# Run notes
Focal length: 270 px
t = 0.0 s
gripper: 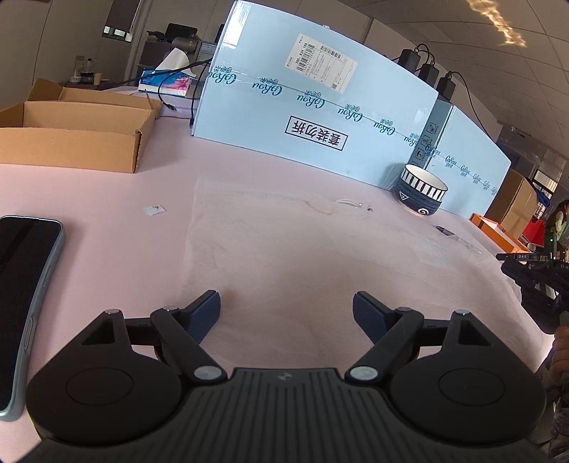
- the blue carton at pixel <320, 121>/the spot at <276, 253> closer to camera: the spot at <276, 253>
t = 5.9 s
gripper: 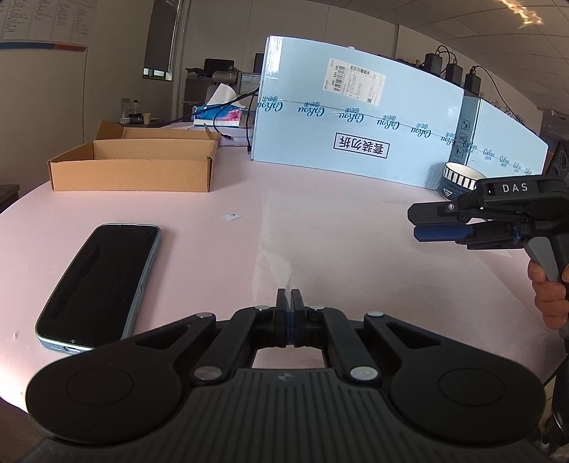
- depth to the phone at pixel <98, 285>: 158 mm
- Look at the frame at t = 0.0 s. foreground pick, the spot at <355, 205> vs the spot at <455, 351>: the spot at <455, 351>
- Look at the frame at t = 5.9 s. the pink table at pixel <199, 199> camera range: 345 mm
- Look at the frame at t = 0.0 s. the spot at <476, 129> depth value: 577 mm
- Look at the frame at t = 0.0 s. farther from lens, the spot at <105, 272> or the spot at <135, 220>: the spot at <135, 220>
